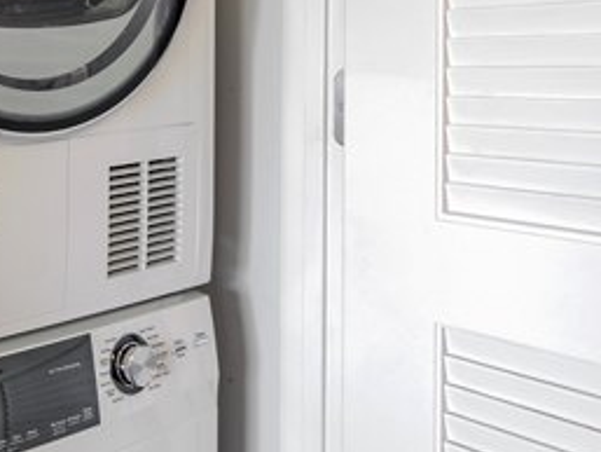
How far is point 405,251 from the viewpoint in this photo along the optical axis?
1.28 m

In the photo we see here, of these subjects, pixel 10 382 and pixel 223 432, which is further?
pixel 223 432

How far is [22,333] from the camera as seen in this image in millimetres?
1265

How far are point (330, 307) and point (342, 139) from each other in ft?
0.87

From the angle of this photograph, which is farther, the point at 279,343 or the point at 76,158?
the point at 279,343

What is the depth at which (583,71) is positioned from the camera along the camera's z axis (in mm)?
1067

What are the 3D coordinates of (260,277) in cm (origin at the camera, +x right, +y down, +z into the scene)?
(-7, 9, 156)

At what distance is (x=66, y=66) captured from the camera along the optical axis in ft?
4.01

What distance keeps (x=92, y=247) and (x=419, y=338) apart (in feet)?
1.60

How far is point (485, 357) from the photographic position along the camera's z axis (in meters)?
1.21

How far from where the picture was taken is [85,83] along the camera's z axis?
1.24 metres

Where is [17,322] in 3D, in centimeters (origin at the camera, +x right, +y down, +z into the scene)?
(-39, 13, 123)

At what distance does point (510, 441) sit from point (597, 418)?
0.13 meters

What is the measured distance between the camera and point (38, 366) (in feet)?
4.07

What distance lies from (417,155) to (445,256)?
5.6 inches

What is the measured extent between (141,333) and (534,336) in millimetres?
582

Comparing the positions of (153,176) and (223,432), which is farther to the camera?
(223,432)

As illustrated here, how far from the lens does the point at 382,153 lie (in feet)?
4.26

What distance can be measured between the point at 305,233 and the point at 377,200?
0.60ft

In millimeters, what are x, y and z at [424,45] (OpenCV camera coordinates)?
(167, -245, 1225)

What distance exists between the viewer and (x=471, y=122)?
1188mm
